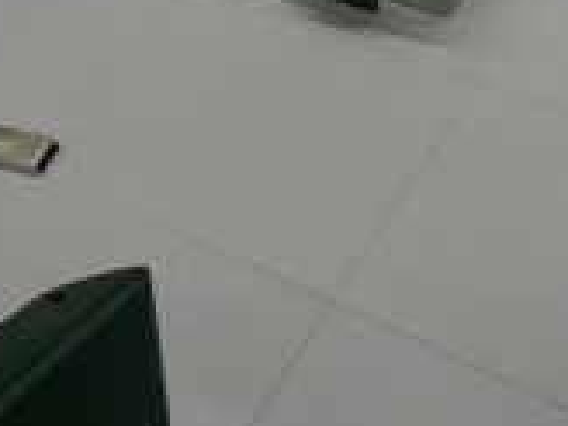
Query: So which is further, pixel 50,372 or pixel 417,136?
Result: pixel 417,136
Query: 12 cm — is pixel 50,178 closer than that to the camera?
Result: nope
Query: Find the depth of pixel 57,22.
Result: 31.2 cm
